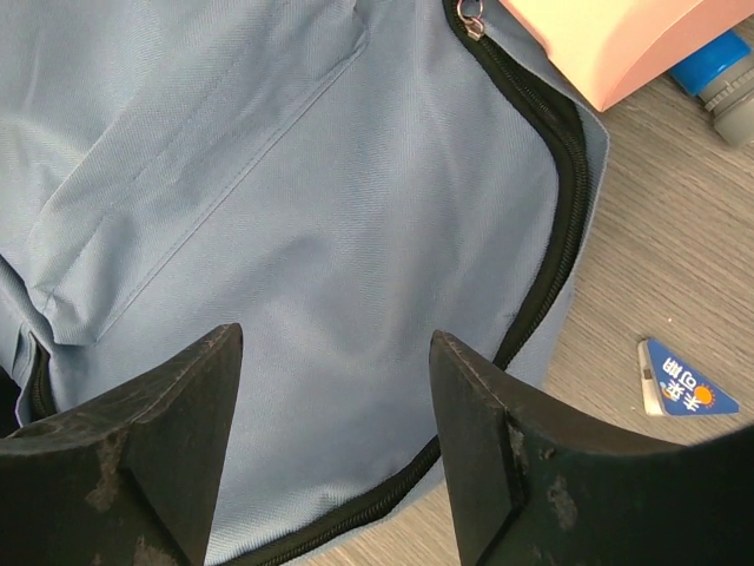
With columns numbered from the right edge, is the column shift that would bring the small blue triangular card at pixel (686, 384) to the centre negative or positive? positive
A curtain drawn across the picture starting from the left side would cover which first, the curved zipper at pixel (559, 212) or the small blue triangular card at pixel (686, 384)? the curved zipper
